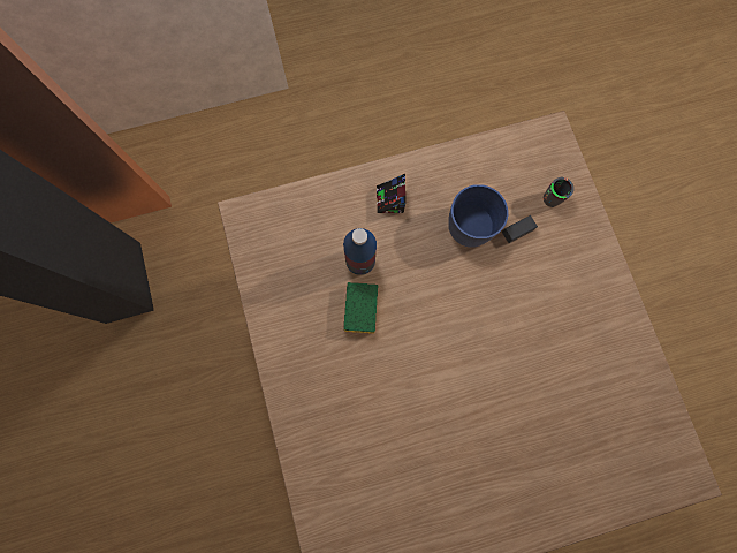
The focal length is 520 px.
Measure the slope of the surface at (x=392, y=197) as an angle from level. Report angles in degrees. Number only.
48
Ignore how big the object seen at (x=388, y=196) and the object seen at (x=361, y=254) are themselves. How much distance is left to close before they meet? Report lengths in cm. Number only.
8.8
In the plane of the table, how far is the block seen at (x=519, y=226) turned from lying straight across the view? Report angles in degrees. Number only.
28
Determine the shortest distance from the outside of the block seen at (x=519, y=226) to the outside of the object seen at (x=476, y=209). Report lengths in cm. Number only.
1.6
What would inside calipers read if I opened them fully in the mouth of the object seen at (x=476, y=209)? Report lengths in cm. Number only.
11.7
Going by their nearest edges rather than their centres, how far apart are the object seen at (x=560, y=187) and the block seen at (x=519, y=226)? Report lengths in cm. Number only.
5.7
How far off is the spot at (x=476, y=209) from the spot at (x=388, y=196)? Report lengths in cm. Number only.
21.2
